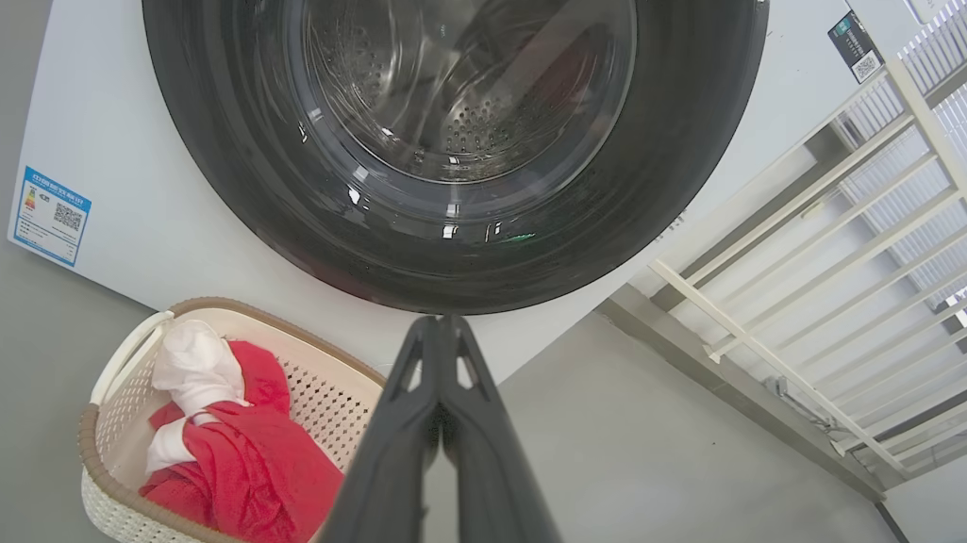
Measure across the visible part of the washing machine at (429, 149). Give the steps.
Actual size ≈ 77.0 cm
Endpoints: (22, 149), (789, 149)
Size in pixels = 789 - 22 = 767 px
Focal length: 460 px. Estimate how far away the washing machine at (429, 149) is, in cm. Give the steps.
Depth = focal length × actual size / size in pixels = 460 × 77.0 / 767 = 46.2 cm
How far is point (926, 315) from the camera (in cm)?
186.3
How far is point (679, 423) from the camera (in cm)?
143.9
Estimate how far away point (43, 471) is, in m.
0.419
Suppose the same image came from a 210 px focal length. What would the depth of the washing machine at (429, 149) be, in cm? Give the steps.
Depth = focal length × actual size / size in pixels = 210 × 77.0 / 767 = 21.1 cm
